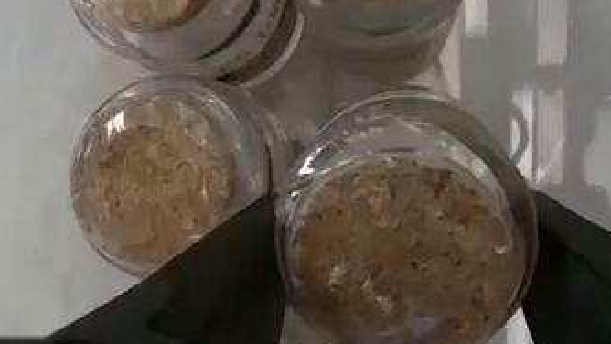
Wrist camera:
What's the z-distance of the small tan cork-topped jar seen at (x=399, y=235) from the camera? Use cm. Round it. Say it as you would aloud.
eight centimetres

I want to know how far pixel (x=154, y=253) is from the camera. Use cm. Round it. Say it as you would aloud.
eleven centimetres

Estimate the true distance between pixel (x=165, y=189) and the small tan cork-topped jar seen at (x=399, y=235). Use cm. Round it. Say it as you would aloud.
five centimetres

